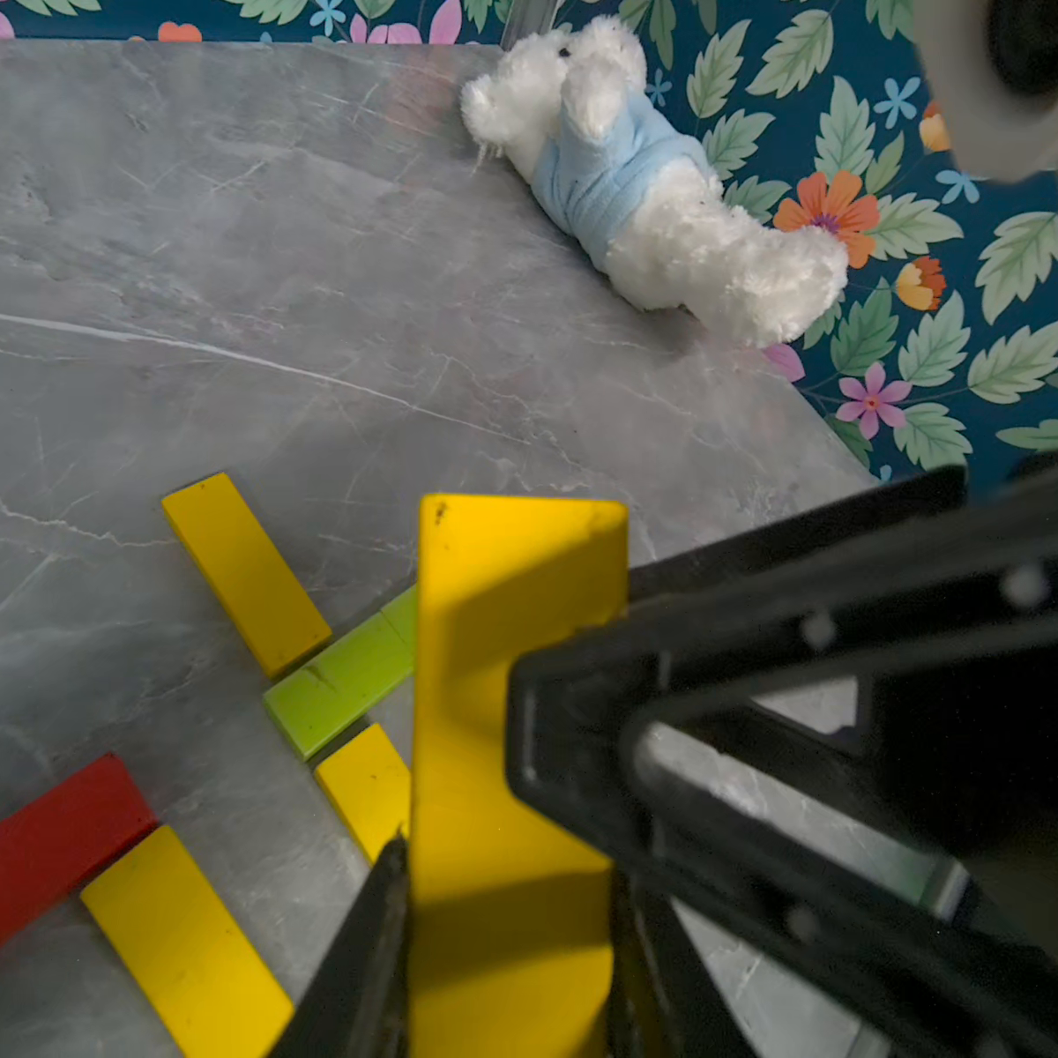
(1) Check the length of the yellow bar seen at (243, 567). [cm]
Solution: 9.0
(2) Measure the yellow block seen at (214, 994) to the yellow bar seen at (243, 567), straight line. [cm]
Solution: 14.6
